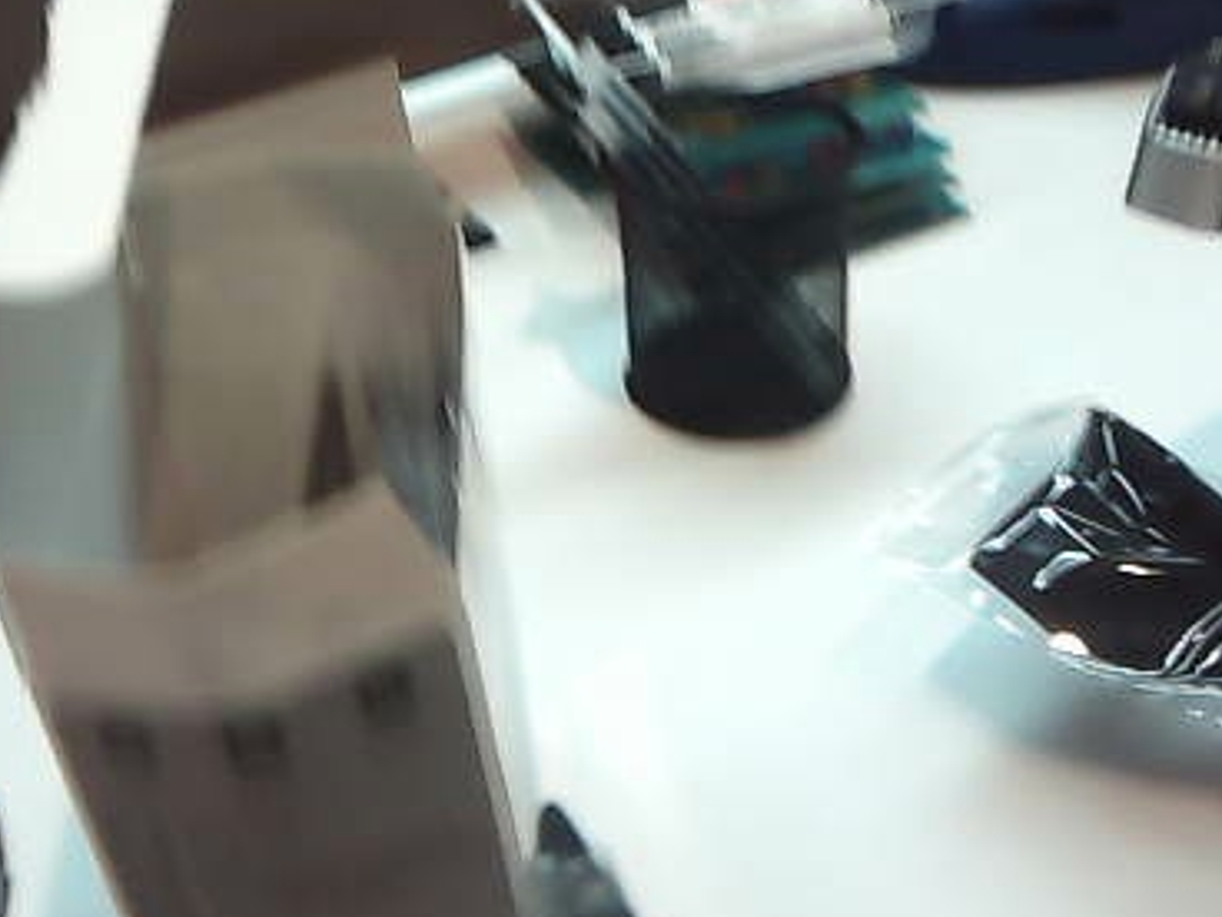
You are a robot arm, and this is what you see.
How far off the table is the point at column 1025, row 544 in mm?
About 39 mm
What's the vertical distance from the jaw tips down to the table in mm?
About 274 mm
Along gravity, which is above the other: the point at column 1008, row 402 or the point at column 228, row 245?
The point at column 228, row 245
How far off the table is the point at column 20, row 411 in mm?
About 220 mm
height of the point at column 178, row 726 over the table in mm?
About 158 mm
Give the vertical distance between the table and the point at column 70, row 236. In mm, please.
About 244 mm
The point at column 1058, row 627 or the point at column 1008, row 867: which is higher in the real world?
The point at column 1058, row 627
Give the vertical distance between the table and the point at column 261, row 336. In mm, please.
About 148 mm
